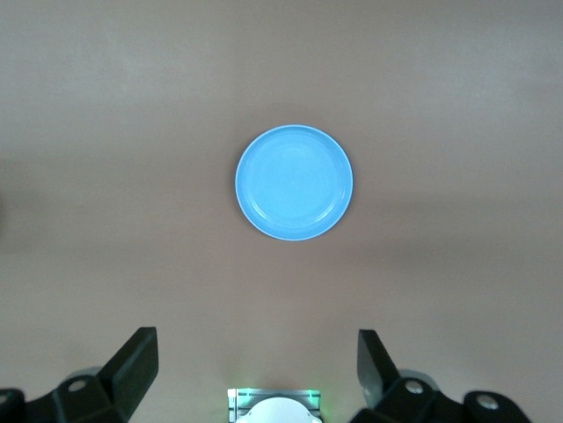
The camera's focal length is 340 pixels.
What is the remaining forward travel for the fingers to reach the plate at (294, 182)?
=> 435 mm
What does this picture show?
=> A round blue plate lies on a plain greyish-beige surface, with black gripper fingers and a white rounded part at the bottom edge.
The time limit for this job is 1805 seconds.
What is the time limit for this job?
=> The time limit is 1805 seconds.
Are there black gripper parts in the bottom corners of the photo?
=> Yes, there are black gripper parts in both bottom corners.
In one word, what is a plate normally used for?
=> Eating
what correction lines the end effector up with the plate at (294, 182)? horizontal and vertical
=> 33 mm right / 62 mm up
